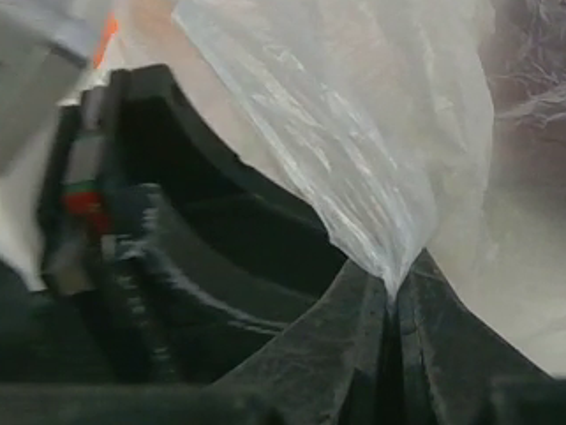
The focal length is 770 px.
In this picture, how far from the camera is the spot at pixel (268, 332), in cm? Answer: 19.6
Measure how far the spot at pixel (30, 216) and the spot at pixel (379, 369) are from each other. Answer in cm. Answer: 11.6
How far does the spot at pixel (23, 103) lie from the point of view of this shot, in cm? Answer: 16.6
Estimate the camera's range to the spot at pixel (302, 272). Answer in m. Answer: 0.247
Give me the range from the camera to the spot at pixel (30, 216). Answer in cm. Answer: 18.2
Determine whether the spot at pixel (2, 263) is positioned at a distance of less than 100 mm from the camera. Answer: No.
